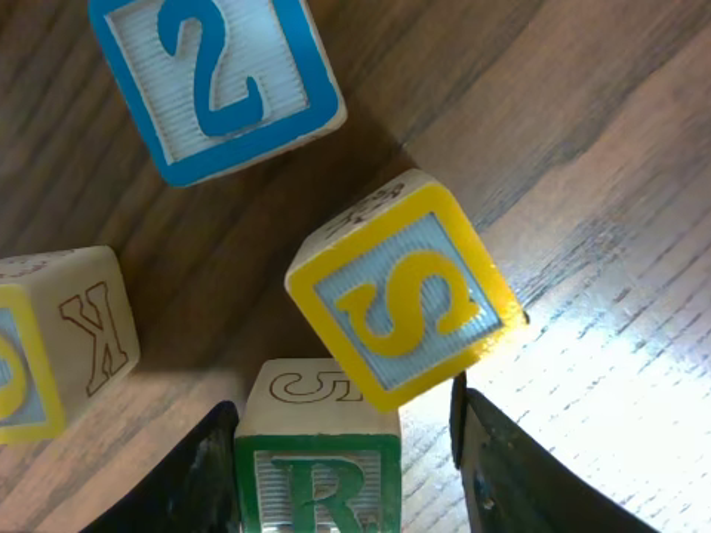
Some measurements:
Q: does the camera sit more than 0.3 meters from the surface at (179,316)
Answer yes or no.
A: No.
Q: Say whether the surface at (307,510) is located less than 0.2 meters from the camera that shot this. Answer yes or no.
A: Yes.
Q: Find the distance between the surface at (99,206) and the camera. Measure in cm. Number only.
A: 10.5
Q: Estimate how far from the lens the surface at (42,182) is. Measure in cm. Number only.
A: 10.4
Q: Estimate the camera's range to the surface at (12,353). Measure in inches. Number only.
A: 3.2
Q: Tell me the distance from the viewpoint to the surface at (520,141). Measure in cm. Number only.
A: 10.1
